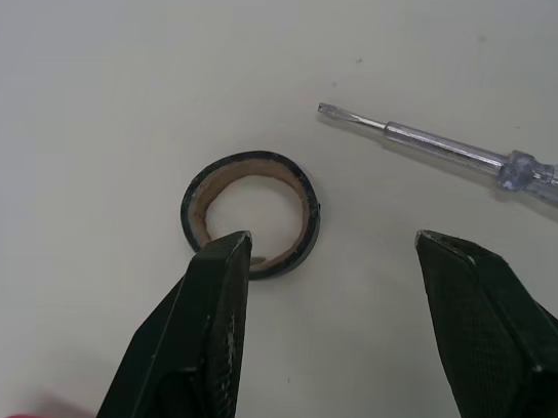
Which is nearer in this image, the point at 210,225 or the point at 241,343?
the point at 241,343

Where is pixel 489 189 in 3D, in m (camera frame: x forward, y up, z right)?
(0.125, 0.006, 0.068)

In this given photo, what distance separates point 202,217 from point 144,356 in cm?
7.9

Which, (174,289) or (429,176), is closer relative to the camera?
(174,289)

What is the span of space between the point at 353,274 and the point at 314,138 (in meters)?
0.05

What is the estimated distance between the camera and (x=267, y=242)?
13.3 cm

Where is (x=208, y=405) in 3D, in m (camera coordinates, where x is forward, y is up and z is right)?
(0.063, -0.031, -0.011)

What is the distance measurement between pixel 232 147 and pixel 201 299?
0.09 m

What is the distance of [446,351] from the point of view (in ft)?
0.27

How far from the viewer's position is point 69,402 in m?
0.13

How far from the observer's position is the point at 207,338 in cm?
6.3

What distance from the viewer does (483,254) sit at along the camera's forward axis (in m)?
0.08

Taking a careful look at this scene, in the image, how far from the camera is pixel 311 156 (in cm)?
13.9

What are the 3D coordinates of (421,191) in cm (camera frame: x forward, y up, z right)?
(12.9, 0.6, 4.6)

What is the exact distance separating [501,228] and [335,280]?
54 mm

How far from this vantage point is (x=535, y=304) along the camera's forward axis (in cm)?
6.3

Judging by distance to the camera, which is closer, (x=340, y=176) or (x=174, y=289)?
(x=174, y=289)

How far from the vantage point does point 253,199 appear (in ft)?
0.45

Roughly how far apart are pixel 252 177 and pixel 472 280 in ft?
0.28

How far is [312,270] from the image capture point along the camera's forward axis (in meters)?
0.12

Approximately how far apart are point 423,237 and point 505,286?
41 mm
